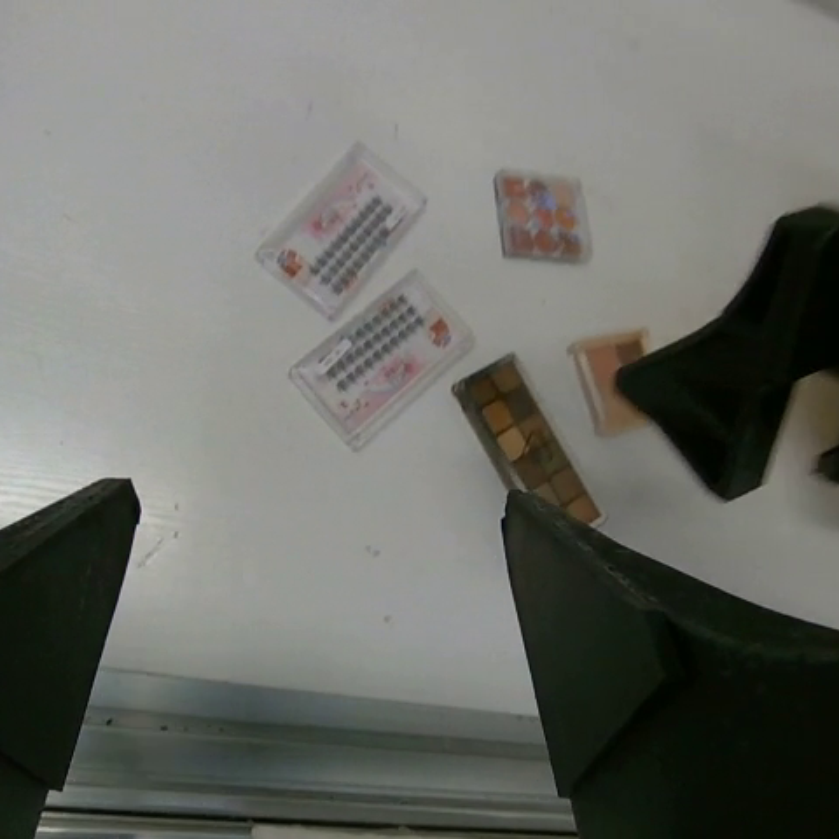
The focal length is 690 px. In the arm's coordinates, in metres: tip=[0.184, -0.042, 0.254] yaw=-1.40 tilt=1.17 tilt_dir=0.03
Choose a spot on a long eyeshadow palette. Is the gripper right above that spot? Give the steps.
Long eyeshadow palette: pixel (374, 366)
Spot straight below the gripper: (191, 568)
Gap right in the image ≈ 0.106 m
Gap up in the image ≈ 0.129 m
Image right, in the arm's axes = (cos(yaw), sin(yaw)) = (cos(-1.40), sin(-1.40)) = (0.170, -0.985)
Image up, in the arm's axes = (-sin(yaw), cos(yaw)) = (0.985, 0.170)
Move = gap right · image right + gap up · image up = 0.106 · (0.170, -0.985) + 0.129 · (0.985, 0.170) = (0.145, -0.082) m
Target = tip + move = (0.184, -0.042) + (0.145, -0.082) = (0.329, -0.124) m
Length of the move = √(0.145² + (-0.082)²) = 0.167 m
Lined up (within 0.02 m)? 0.167 ≥ 0.02, so no
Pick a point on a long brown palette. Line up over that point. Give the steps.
Long brown palette: pixel (523, 446)
Spot straight below the gripper: (191, 568)
Gap right in the image ≈ 0.210 m
Gap up in the image ≈ 0.083 m
Image right, in the arm's axes = (cos(yaw), sin(yaw)) = (cos(-1.40), sin(-1.40)) = (0.170, -0.985)
Image up, in the arm's axes = (-sin(yaw), cos(yaw)) = (0.985, 0.170)
Move = gap right · image right + gap up · image up = 0.210 · (0.170, -0.985) + 0.083 · (0.985, 0.170) = (0.117, -0.193) m
Target = tip + move = (0.184, -0.042) + (0.117, -0.193) = (0.301, -0.235) m
Length of the move = √(0.117² + (-0.193)²) = 0.226 m
Lined up before the move (within 0.02 m)? 0.226 ≥ 0.02, so no
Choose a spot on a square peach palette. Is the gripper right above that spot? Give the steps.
Square peach palette: pixel (542, 214)
Spot straight below the gripper: (191, 568)
Gap right in the image ≈ 0.239 m
Gap up in the image ≈ 0.264 m
Image right, in the arm's axes = (cos(yaw), sin(yaw)) = (cos(-1.40), sin(-1.40)) = (0.170, -0.985)
Image up, in the arm's axes = (-sin(yaw), cos(yaw)) = (0.985, 0.170)
Move = gap right · image right + gap up · image up = 0.239 · (0.170, -0.985) + 0.264 · (0.985, 0.170) = (0.301, -0.191) m
Target = tip + move = (0.184, -0.042) + (0.301, -0.191) = (0.485, -0.233) m
Length of the move = √(0.301² + (-0.191)²) = 0.356 m
Lined up (within 0.02 m)? 0.356 ≥ 0.02, so no
